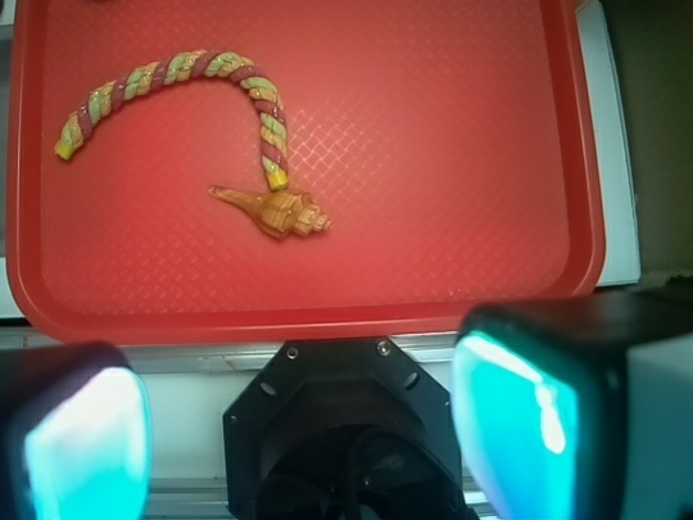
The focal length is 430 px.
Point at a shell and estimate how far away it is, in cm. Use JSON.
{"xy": [282, 212], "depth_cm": 26.5}
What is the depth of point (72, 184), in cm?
28.8
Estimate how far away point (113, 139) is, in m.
0.291
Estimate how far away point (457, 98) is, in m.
0.300
